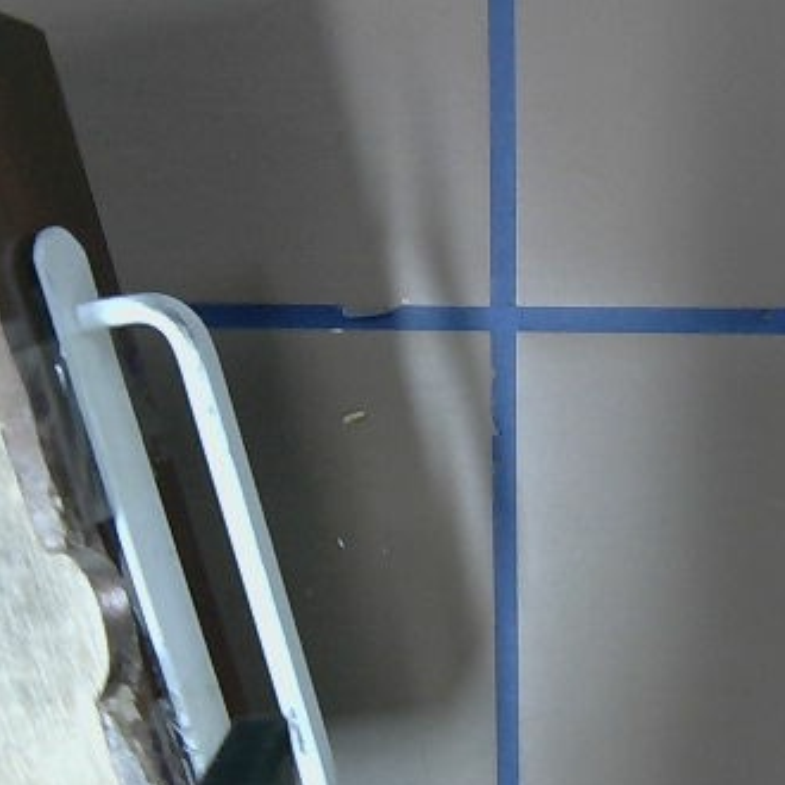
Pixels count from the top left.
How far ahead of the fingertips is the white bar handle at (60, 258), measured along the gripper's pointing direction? Looks like 0.143 metres.
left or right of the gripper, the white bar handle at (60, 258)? It's left for the white bar handle at (60, 258).
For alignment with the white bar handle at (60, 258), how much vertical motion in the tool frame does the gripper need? Around 0.065 metres up, I think.
